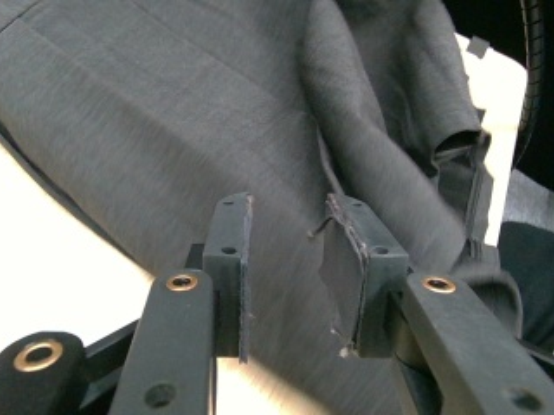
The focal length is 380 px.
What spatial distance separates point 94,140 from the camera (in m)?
0.236

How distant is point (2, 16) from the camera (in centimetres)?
26.3

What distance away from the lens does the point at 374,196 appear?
24.2 cm

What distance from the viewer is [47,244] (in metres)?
0.208

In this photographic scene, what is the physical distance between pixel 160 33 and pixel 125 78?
2.48 inches

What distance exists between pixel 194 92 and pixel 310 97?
8.7 centimetres

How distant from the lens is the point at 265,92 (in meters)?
0.291

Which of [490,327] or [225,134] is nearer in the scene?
[490,327]

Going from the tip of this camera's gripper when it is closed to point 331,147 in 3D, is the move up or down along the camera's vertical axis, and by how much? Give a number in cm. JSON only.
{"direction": "up", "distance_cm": 4.9}

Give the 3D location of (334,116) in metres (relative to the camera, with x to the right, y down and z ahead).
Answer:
(0.040, -0.064, 0.266)

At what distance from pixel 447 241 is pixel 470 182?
0.065 m

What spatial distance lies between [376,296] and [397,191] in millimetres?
171

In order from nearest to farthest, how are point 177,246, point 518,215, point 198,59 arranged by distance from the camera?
point 177,246
point 198,59
point 518,215

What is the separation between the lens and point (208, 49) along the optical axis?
304 millimetres

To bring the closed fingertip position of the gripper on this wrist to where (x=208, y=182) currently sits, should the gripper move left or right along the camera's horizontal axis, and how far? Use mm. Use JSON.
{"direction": "left", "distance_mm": 47}

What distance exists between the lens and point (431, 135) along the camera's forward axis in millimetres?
272

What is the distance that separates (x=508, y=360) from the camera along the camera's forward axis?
0.055 metres

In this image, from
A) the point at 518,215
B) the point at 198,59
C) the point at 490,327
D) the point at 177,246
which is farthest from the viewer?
the point at 518,215

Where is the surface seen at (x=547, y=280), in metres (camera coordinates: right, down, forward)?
(0.219, 0.060, 0.313)

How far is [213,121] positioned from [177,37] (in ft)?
0.320

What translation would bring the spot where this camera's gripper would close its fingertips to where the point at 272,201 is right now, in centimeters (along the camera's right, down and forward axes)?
(-0.7, -1.1, 12.0)

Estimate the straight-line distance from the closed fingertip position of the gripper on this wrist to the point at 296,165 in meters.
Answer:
0.149

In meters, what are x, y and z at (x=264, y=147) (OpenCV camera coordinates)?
(-0.009, -0.041, 0.260)

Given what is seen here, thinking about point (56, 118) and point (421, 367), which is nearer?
point (421, 367)

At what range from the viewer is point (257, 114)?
277 millimetres

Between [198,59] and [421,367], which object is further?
[198,59]

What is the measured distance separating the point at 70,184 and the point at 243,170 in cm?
10.8
